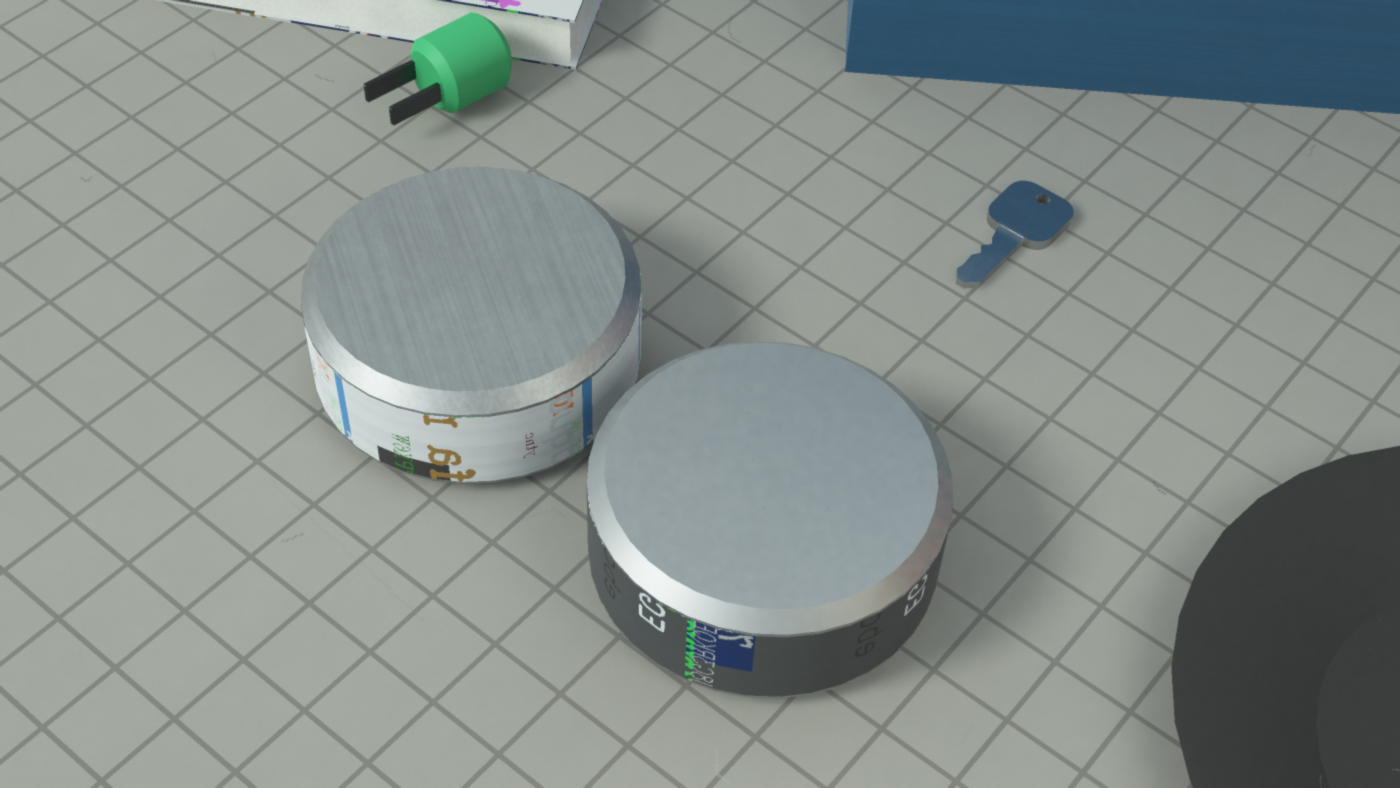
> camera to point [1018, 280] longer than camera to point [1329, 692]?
Yes
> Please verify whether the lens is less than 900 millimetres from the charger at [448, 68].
Yes
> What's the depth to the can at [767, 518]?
423 millimetres
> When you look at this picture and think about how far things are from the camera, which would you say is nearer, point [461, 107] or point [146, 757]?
Point [146, 757]
